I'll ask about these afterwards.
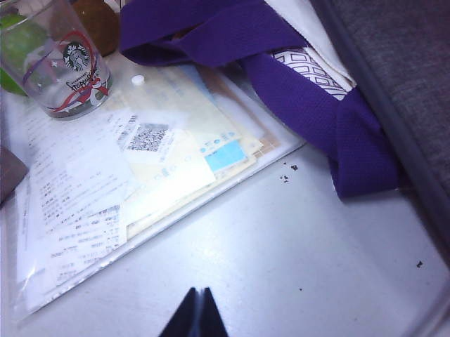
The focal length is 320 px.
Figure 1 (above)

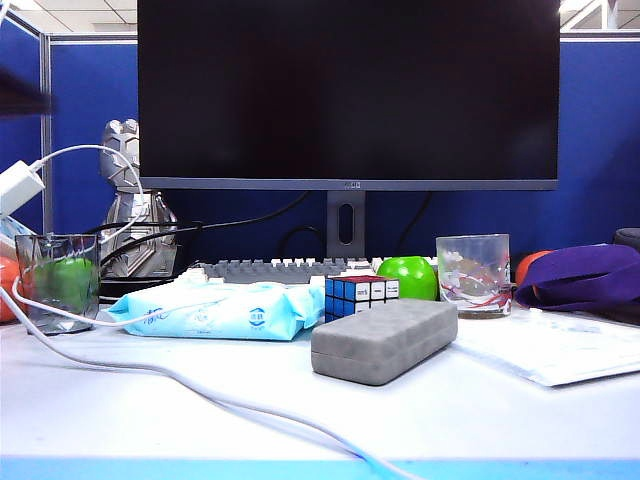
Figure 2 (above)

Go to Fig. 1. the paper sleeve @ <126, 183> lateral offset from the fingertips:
left by 7.0 cm
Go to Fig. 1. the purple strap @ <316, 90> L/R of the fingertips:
right
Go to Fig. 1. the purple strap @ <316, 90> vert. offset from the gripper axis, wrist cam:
up by 1.7 cm
